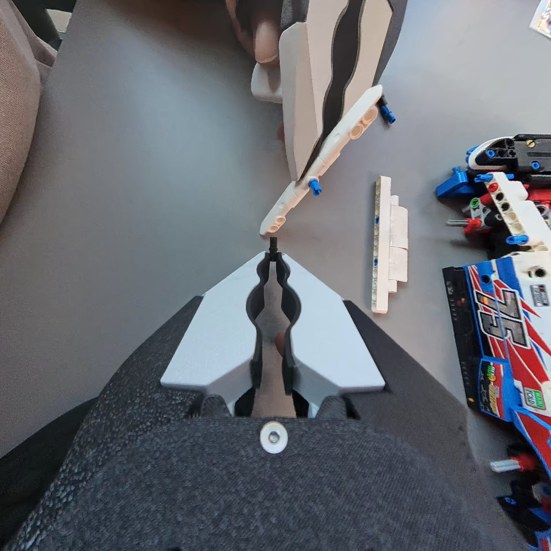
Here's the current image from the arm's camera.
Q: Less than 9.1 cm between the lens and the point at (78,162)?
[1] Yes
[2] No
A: 2
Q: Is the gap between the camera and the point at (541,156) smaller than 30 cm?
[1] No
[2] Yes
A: 2
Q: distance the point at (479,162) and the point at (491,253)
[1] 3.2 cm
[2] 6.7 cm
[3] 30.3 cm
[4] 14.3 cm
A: 2
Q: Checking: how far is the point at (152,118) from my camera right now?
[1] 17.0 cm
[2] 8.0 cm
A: 1
